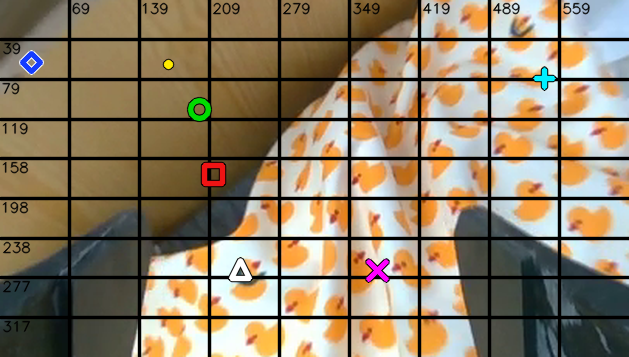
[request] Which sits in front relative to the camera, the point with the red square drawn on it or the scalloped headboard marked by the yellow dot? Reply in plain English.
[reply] Going with the scalloped headboard marked by the yellow dot.
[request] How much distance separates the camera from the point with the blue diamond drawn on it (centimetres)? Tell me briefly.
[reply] Somewhere near 23.0 cm.
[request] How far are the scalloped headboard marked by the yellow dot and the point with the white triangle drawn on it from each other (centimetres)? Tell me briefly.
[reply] Approximately 9.1 cm.
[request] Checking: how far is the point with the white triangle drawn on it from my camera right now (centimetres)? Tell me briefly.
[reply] Close to 28.6 cm.
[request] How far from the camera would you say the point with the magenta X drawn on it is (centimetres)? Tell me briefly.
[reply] 27.1 cm or so.
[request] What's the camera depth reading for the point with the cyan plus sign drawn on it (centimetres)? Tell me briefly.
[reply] 30.2 cm.
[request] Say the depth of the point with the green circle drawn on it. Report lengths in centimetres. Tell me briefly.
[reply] Looks like 31.4 cm.
